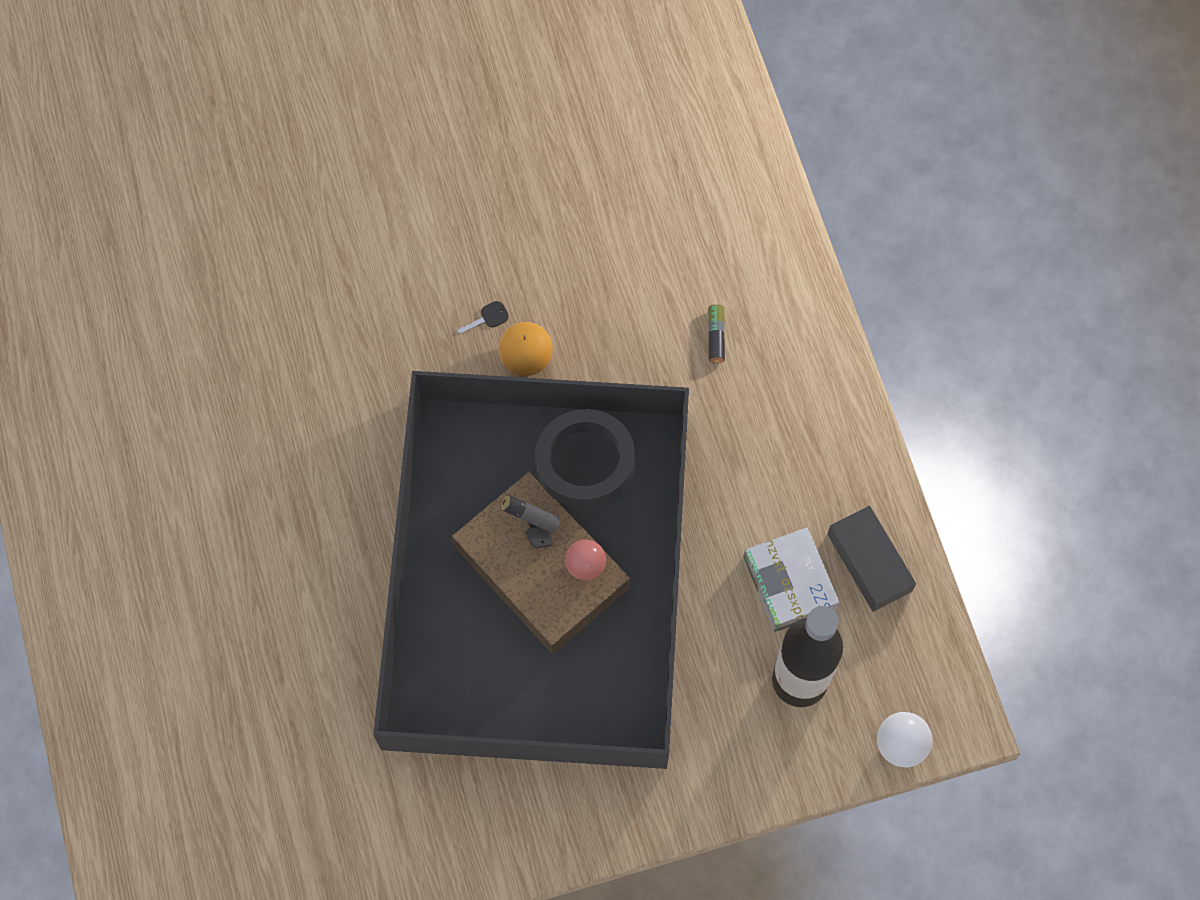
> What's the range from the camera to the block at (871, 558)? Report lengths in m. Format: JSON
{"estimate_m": 2.16}
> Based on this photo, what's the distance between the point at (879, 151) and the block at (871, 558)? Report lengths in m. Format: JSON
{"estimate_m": 1.30}
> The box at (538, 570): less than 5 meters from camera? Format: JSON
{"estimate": true}
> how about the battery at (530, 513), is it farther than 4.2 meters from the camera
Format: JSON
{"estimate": false}
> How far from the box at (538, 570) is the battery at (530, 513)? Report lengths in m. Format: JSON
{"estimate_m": 0.06}
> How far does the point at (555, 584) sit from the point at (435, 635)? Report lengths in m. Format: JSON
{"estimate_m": 0.14}
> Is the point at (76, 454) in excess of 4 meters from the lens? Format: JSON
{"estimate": false}
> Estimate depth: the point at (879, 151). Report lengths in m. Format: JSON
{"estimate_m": 3.30}
